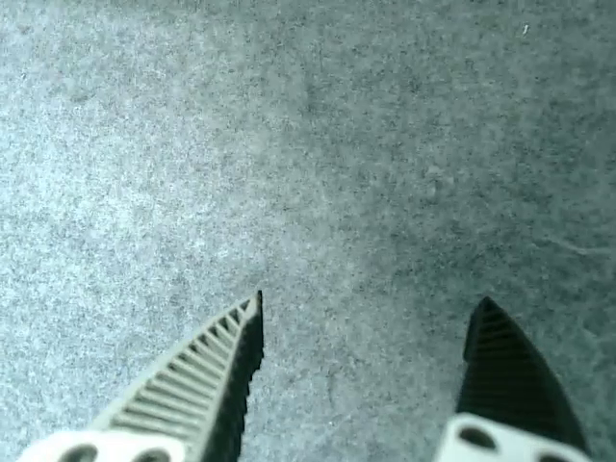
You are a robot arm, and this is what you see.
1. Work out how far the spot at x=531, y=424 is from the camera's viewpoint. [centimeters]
7.6 centimeters
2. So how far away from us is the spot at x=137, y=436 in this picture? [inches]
2.9 inches
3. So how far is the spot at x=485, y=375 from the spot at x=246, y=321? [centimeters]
5.8 centimeters
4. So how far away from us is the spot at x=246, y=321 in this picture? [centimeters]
11.4 centimeters
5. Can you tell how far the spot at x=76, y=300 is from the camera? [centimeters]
23.0 centimeters
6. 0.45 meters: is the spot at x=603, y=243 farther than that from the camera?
Nope
